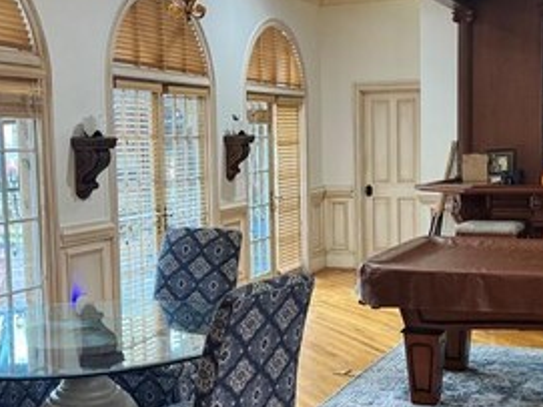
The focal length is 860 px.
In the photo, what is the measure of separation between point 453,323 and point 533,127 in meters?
2.92

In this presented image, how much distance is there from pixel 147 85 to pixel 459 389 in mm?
3084

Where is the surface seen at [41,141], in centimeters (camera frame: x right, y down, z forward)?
(-134, -36, 508)

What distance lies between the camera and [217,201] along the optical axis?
709 cm

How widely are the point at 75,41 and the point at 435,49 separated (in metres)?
3.41

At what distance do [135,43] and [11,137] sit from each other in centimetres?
147

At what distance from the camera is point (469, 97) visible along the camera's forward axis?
6909 mm

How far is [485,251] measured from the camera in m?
4.93

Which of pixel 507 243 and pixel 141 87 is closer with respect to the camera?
pixel 507 243

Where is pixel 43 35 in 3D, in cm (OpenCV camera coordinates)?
(-132, -97, 507)

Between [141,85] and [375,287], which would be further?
[141,85]

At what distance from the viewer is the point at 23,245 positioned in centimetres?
502

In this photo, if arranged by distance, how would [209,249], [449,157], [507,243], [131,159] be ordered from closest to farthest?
1. [209,249]
2. [507,243]
3. [131,159]
4. [449,157]

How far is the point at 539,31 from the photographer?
665 centimetres

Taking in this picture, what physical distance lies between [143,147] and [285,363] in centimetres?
369

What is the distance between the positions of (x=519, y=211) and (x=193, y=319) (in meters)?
3.68

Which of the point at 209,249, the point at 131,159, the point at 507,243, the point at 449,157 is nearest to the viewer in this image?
the point at 209,249

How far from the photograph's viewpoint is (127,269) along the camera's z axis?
6.11 metres

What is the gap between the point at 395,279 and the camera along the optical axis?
4.24 meters

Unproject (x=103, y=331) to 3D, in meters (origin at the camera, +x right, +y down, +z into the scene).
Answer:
(-0.65, 0.50, 3.37)

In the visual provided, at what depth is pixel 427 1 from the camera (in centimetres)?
751

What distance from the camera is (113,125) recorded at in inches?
225

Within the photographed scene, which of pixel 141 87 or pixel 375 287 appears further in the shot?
pixel 141 87
